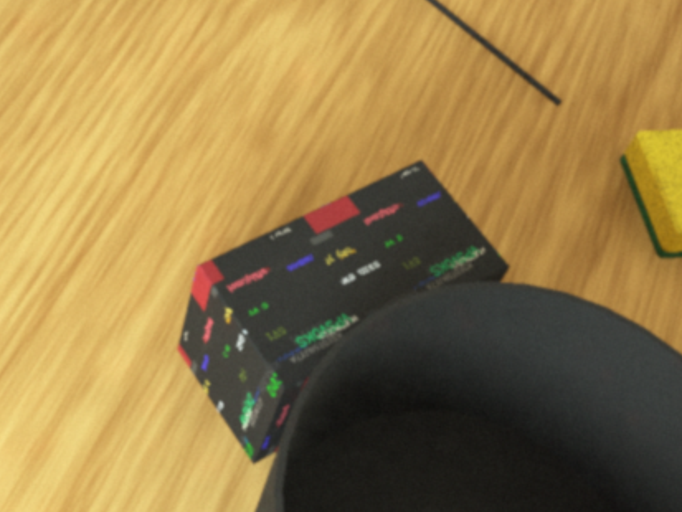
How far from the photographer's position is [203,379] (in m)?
0.573

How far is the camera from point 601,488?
587 millimetres

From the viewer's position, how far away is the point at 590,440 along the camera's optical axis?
1.885ft

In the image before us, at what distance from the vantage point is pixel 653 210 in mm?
682

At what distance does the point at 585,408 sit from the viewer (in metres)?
0.562

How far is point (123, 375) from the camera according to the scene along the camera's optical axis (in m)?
0.574

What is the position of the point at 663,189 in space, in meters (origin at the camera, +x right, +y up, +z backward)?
(0.174, 0.036, -0.674)

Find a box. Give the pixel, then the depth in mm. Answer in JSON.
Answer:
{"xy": [321, 293], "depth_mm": 529}

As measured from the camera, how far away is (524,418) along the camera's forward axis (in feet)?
1.934

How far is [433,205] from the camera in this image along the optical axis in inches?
22.33

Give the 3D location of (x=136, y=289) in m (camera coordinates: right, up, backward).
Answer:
(-0.100, -0.017, -0.600)
